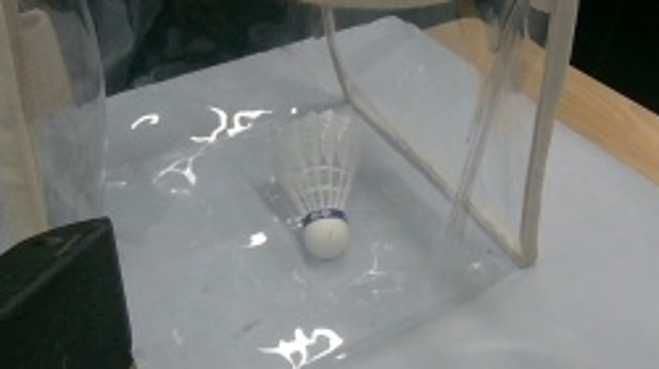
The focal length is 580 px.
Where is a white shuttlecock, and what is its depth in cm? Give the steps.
Position in the image: (317, 138)
Opposite edges: (283, 184), (351, 184)
Apparent span = 351 - 283 = 68 px
Real span ≈ 4.6 cm
Distance from the camera = focal length × real span / apparent span = 580 × 4.6 / 68 = 39.2 cm
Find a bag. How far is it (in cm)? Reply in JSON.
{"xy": [272, 96], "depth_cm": 44.0}
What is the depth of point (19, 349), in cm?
6.3
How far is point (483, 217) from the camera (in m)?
0.346
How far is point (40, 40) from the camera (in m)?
0.152
